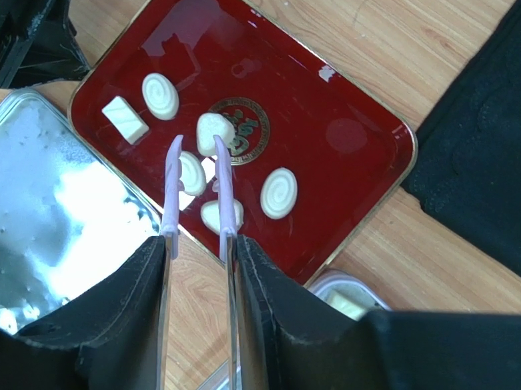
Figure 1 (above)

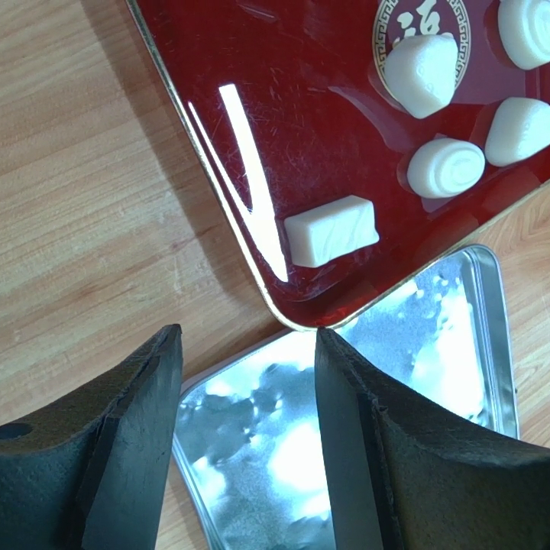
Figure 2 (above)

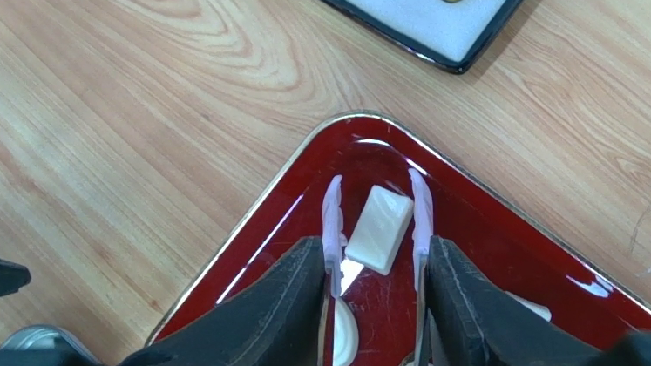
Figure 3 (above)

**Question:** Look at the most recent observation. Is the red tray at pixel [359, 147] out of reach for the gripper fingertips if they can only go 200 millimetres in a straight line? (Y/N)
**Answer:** N

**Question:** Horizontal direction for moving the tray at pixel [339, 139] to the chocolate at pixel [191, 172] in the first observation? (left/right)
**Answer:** left

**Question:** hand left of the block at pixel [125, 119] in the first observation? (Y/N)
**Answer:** N

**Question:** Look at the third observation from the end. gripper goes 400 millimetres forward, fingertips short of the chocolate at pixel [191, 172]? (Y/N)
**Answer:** N

